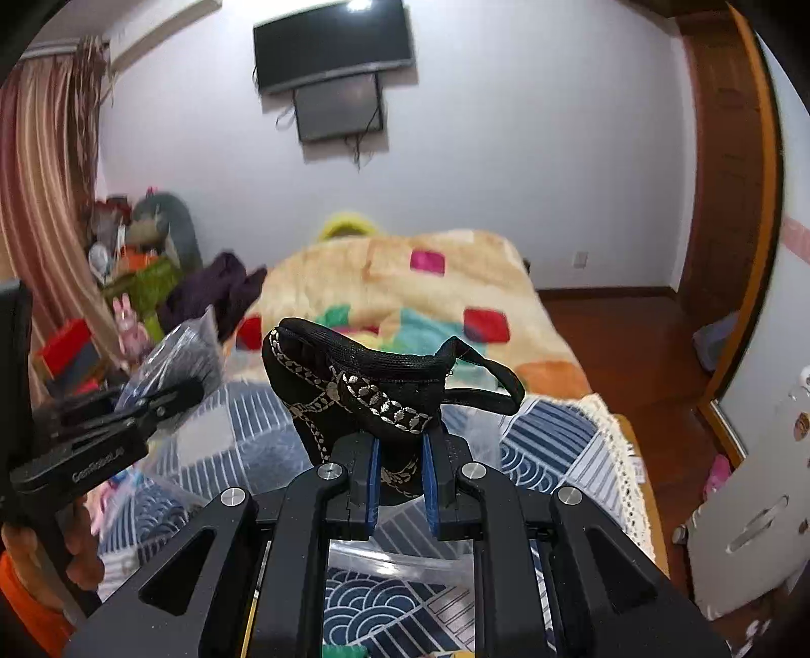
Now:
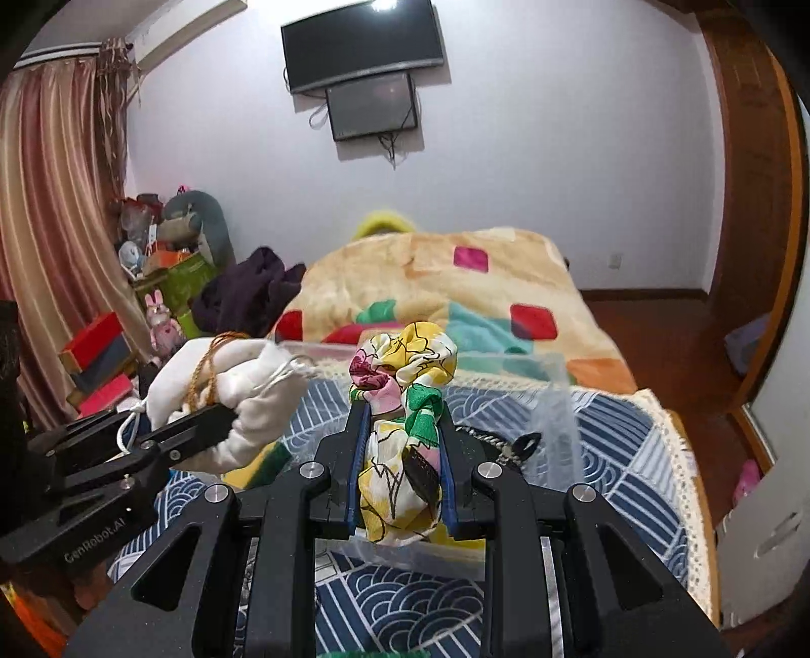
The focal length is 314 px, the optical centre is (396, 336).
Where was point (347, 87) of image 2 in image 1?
[314, 89]
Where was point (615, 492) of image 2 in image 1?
hidden
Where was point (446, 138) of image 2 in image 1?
[411, 140]
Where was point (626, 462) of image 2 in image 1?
[564, 470]
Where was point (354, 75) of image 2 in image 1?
[322, 76]
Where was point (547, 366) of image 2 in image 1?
moved
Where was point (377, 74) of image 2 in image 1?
[346, 75]
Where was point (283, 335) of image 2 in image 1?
[243, 340]
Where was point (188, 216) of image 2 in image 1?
[155, 218]
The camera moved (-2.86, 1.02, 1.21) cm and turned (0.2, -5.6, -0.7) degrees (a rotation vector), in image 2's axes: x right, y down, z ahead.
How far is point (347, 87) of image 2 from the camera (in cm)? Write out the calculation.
In image 1: (314, 89)
Lens distortion: too large to triangulate
Estimated depth ~ 105.8 cm
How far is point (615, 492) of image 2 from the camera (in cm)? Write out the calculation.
In image 1: hidden, so can't triangulate
Estimated depth ~ 17.3 cm
